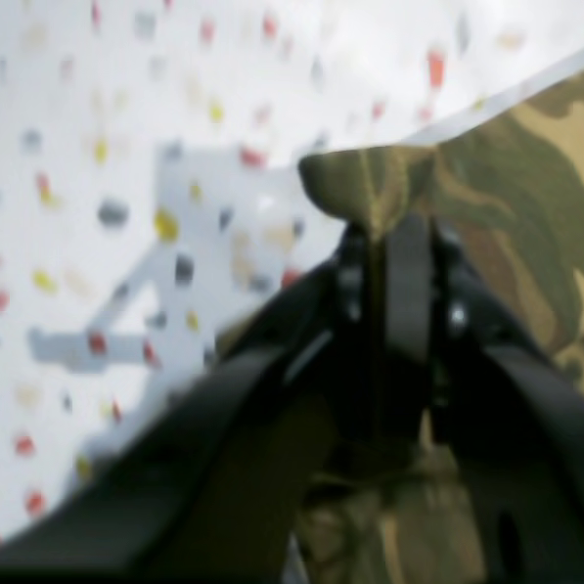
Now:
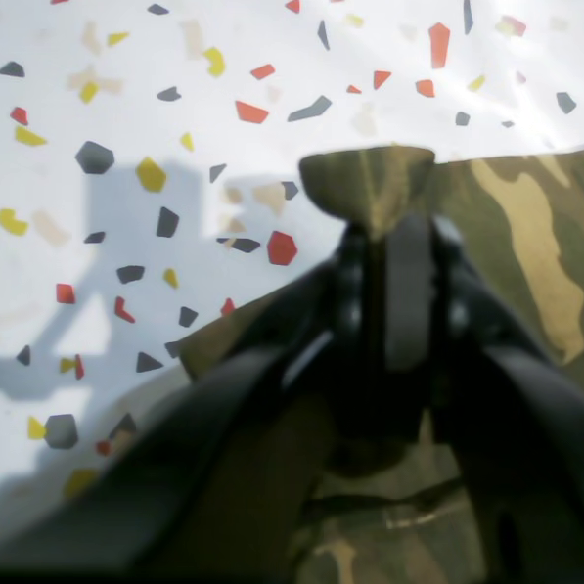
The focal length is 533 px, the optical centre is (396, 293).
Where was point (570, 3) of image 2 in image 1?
[569, 8]
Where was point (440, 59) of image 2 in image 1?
[438, 81]
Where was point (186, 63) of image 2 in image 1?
[189, 116]
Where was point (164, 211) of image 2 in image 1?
[183, 263]
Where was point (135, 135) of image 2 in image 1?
[149, 192]
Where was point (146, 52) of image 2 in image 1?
[151, 110]
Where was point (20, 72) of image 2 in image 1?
[39, 144]
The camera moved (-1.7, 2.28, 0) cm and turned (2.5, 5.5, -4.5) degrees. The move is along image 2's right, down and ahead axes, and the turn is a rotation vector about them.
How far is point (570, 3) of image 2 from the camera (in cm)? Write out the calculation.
In image 1: (569, 8)
Lens distortion: small
Without the rotation = (569, 8) rotated by (-2.5, -5.5, 4.5) degrees = (531, 56)
Parallax in y = 56 − 3 = 53 px
Pixels from centre = 56 − 293 = -237 px
Depth = (focal length × move down − pixels from centre × move ahead) / parallax = (533 × 2.28 − (-237) × 0) / 53 = (1215.24 − 0) / 53 = 1215.24 / 53 = 22.9 cm
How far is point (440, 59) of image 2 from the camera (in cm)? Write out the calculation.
In image 1: (438, 81)
Lens distortion: small
Without the rotation = (438, 81) rotated by (-2.5, -5.5, 4.5) degrees = (402, 110)
Parallax in y = 110 − 59 = 51 px
Pixels from centre = 110 − 293 = -183 px
Depth = (focal length × move down − pixels from centre × move ahead) / parallax = (533 × 2.28 − (-183) × 0) / 51 = (1215.24 − 0) / 51 = 1215.24 / 51 = 23.8 cm
